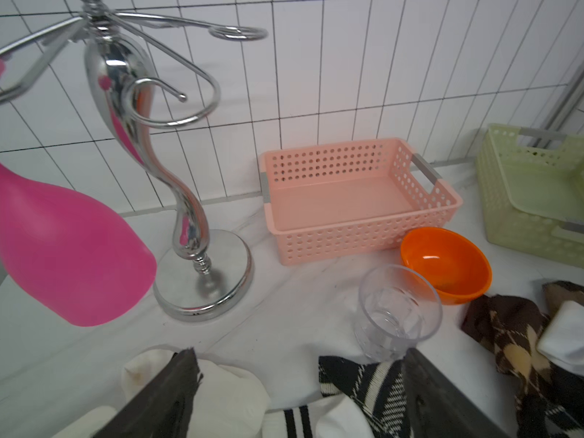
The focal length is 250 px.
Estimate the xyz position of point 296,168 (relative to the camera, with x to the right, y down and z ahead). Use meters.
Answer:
(0.011, -0.097, 0.506)

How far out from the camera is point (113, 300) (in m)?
0.201

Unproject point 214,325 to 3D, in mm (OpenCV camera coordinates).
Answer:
(-103, 132, 325)

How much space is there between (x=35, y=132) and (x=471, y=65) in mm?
779

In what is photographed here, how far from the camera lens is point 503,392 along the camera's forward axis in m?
0.276

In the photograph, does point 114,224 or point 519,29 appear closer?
point 114,224

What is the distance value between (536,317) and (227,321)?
0.371 metres

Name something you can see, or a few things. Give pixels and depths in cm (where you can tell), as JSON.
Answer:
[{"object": "socks", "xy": [359, 383], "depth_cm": 25.0}, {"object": "mirror-polished metal stand", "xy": [189, 227]}, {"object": "glossy orange plastic bowl", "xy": [444, 261], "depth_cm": 36.5}, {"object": "clear smooth tumbler", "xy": [398, 321]}]

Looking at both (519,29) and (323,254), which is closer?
(323,254)

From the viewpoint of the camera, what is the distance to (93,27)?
16.9cm

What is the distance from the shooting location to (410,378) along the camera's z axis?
85mm

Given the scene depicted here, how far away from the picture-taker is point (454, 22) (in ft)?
1.384

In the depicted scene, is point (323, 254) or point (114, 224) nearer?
point (114, 224)

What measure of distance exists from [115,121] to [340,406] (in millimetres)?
314

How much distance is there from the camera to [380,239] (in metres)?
0.384

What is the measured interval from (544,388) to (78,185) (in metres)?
0.736

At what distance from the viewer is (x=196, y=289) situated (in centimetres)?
33.5

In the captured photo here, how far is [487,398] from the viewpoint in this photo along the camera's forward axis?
27.2 cm
